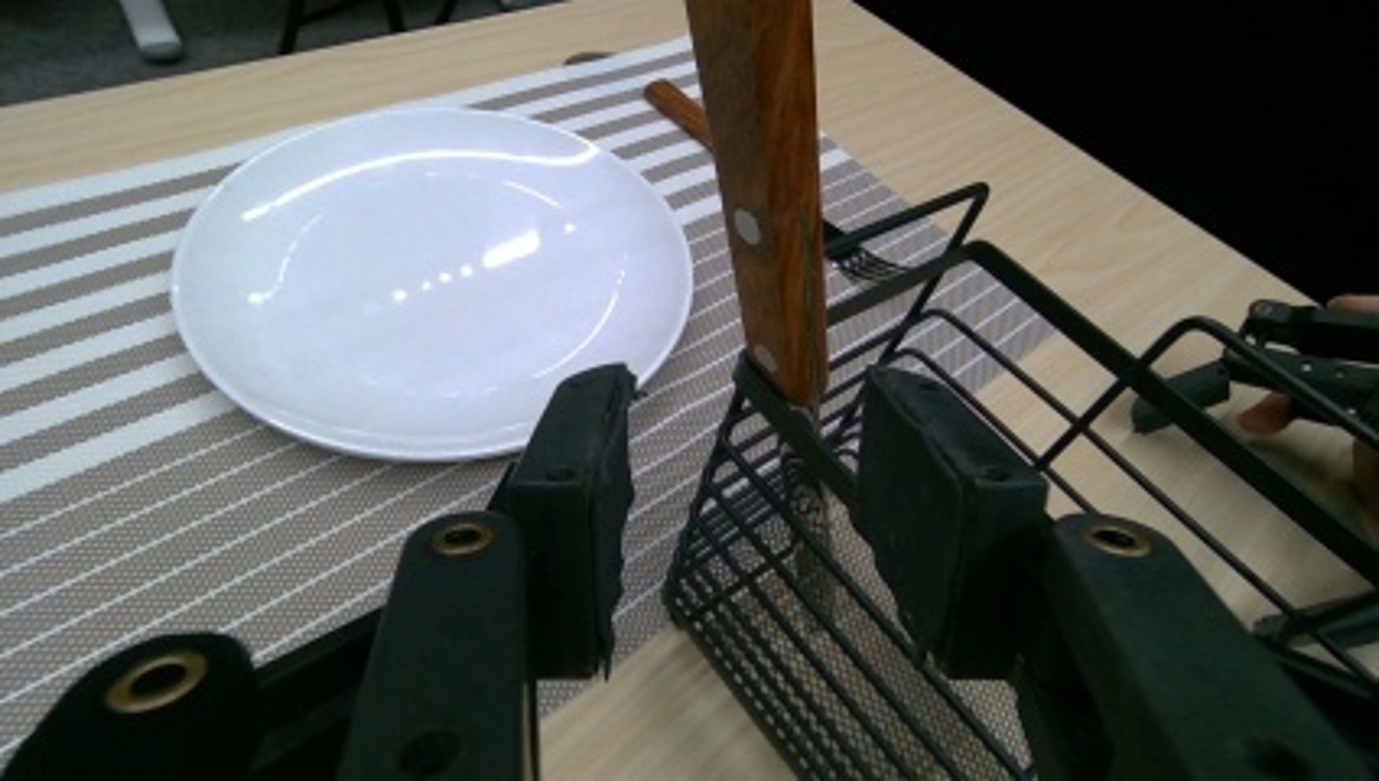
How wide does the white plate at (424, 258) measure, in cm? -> I'd say 19.6cm.
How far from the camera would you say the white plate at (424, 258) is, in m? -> Roughly 0.303m from the viewpoint.
